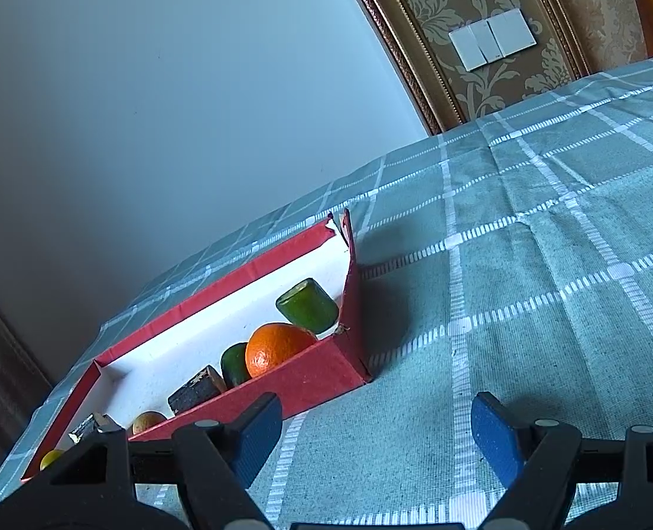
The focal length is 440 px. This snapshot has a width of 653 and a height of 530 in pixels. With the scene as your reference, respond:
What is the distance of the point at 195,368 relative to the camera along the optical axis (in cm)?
34.8

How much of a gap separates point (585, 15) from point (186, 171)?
97.7 centimetres

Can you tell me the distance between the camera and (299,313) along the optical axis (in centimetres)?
28.2

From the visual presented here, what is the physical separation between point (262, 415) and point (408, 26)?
2.718ft

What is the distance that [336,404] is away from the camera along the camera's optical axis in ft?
0.712

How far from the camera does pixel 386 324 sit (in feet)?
0.849

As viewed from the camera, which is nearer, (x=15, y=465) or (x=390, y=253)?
(x=390, y=253)

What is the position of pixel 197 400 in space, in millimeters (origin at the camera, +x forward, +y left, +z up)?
(242, 76, -77)

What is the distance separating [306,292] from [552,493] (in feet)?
0.755

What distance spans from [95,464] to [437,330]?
181 millimetres

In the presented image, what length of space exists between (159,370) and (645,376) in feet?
1.251

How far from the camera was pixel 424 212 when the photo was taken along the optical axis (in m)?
0.383

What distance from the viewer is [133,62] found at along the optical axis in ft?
2.755

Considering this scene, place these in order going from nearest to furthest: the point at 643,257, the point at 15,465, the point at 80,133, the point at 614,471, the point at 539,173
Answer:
1. the point at 614,471
2. the point at 643,257
3. the point at 539,173
4. the point at 15,465
5. the point at 80,133

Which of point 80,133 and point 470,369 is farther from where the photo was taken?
point 80,133

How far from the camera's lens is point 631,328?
0.149 m

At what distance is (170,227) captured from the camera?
968mm

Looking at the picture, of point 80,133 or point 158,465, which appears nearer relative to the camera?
point 158,465

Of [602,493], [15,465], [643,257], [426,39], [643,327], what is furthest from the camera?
[426,39]

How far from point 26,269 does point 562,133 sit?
1.206 m

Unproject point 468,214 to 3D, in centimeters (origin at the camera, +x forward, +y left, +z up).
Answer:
(33.0, -10.9, 4.0)

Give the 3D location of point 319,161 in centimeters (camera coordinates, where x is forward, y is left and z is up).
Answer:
(92.3, 1.8, 21.9)

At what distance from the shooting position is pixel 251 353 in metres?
0.231
